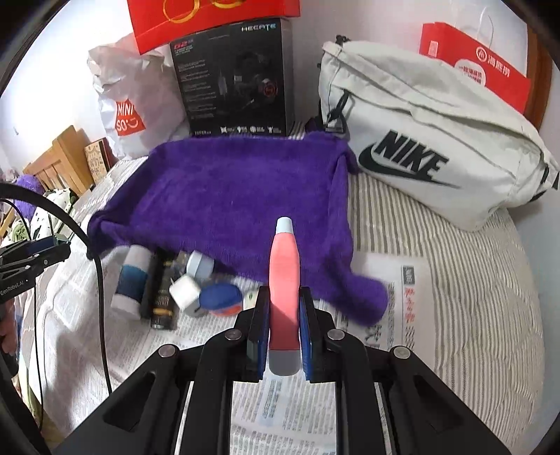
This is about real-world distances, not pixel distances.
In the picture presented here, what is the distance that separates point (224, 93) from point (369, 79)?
25.2 cm

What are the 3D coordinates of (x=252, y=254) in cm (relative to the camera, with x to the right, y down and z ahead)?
(-2.7, 1.4, 17.9)

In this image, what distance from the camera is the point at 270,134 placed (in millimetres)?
381

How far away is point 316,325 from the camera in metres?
0.08

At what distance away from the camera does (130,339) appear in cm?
16.4

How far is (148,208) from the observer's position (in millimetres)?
277

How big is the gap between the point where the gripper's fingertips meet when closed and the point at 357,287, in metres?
0.06

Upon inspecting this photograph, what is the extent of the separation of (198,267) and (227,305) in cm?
4.7

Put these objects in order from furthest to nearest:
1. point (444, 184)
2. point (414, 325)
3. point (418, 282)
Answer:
point (444, 184) > point (418, 282) > point (414, 325)

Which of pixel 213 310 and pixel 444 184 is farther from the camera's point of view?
pixel 444 184

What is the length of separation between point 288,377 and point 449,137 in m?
0.30

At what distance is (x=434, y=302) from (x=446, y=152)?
16.8 centimetres

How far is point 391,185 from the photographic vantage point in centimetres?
27.4

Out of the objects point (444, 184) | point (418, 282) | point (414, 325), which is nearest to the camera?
point (414, 325)

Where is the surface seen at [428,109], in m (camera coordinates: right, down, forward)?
(0.180, -0.161, 0.189)

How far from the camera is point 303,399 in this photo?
0.14 meters

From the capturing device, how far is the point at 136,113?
0.916ft

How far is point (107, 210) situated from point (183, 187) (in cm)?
12.9

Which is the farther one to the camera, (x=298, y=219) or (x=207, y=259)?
(x=298, y=219)

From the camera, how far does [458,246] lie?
0.21 metres

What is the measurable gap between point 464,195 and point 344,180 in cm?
16.0

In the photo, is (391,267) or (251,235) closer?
(391,267)

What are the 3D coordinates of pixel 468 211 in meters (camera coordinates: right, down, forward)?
(0.239, -0.035, 0.202)

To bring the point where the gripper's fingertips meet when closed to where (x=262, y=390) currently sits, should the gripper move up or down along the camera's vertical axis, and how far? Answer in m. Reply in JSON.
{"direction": "down", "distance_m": 0.087}

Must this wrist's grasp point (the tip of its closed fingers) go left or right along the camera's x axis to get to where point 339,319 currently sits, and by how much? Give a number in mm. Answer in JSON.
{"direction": "right", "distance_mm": 48}

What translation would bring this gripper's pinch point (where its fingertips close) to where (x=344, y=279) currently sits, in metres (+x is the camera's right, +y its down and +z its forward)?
(0.046, -0.004, 0.032)

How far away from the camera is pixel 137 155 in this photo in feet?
1.26
